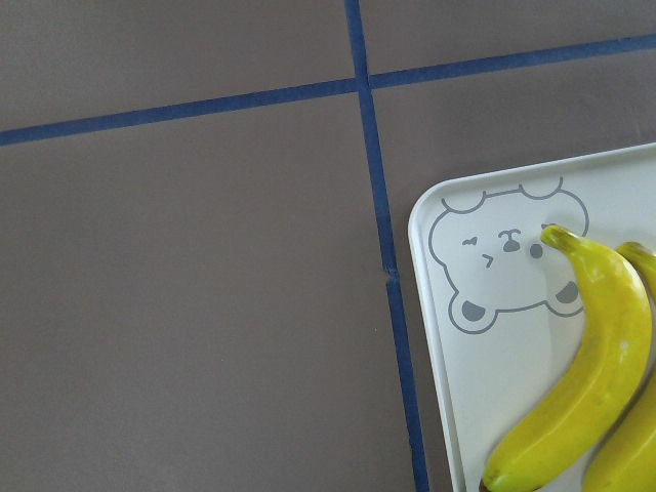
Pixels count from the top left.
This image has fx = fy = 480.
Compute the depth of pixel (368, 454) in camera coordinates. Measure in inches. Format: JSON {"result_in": 13.6}
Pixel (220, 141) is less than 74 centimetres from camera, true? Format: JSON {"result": true}
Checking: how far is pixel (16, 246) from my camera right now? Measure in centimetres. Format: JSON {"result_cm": 33.6}
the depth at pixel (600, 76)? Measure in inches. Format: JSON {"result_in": 13.1}
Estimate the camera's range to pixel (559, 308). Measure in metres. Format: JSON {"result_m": 0.339}
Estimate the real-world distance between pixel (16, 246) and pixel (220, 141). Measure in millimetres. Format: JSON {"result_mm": 163}
